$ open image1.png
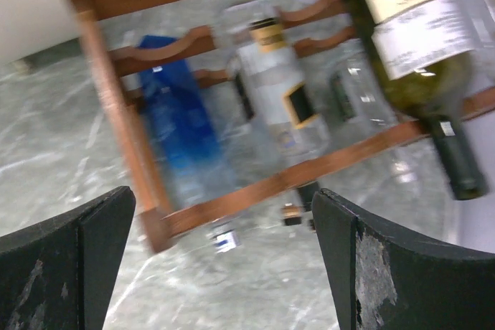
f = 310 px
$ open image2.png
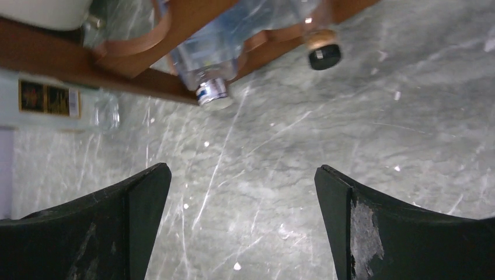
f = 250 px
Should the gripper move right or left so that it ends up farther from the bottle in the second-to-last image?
Left
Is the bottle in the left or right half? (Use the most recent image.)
Left
